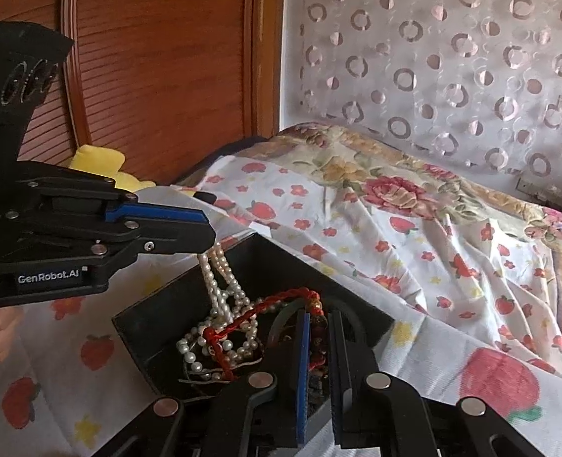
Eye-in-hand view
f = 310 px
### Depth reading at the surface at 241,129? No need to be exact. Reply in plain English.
The surface at 241,129 appears at a camera distance of 50 in.

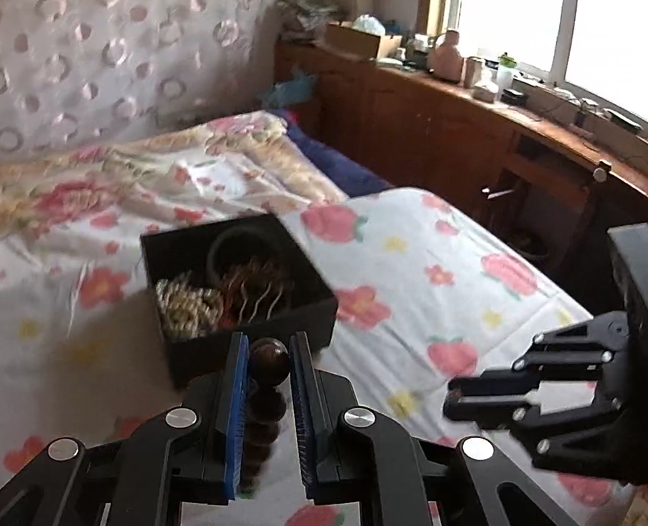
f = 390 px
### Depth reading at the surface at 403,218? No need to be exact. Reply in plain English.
The surface at 403,218 appears at a camera distance of 20 in.

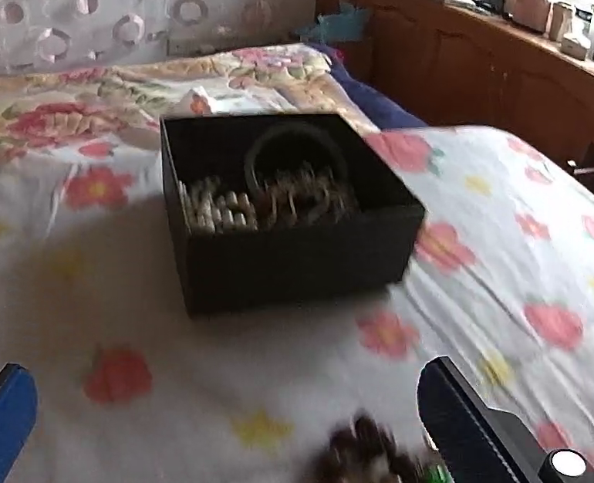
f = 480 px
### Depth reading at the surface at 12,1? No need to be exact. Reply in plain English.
The surface at 12,1 appears at a camera distance of 59 in.

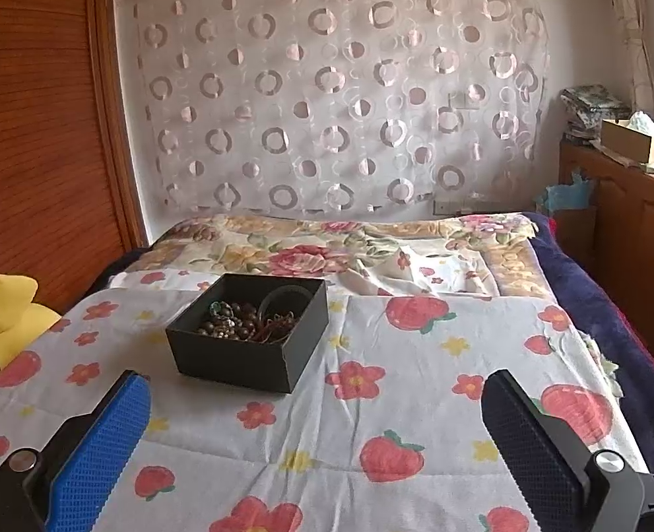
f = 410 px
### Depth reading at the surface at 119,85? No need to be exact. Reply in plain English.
The surface at 119,85 appears at a camera distance of 79 in.

